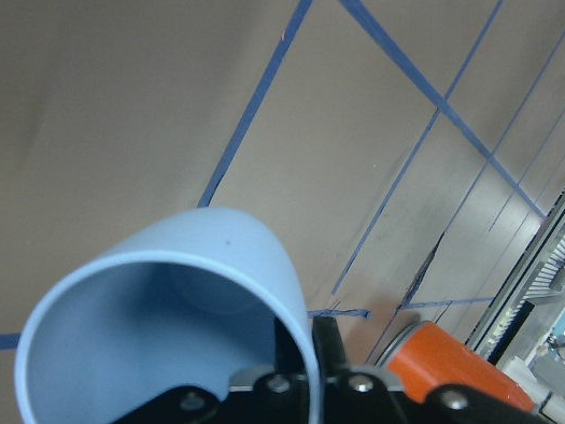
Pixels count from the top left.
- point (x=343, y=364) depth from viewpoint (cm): 12.3
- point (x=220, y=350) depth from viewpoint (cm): 20.5
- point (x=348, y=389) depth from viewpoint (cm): 10.9
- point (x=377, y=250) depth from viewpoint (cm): 54.2
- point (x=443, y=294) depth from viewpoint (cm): 86.3
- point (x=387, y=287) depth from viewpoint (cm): 63.1
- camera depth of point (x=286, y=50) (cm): 28.7
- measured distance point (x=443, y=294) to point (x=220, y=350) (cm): 72.8
